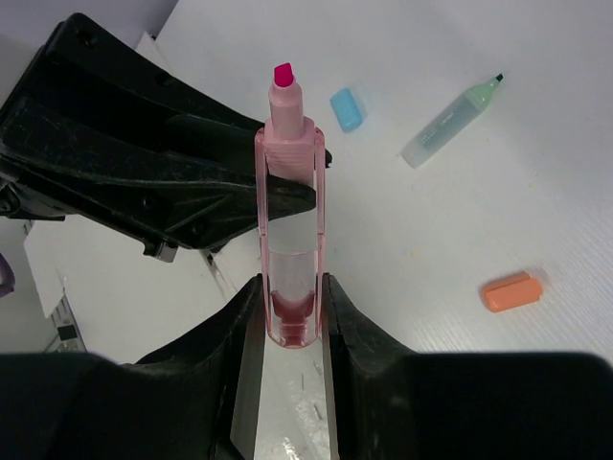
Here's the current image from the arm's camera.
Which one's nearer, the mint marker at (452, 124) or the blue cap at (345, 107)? The mint marker.
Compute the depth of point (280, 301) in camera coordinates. 0.148m.
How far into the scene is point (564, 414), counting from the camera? 0.031m.
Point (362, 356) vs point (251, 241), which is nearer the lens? Point (362, 356).
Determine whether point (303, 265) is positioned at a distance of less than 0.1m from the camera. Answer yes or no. No.
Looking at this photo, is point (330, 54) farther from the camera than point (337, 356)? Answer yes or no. Yes.
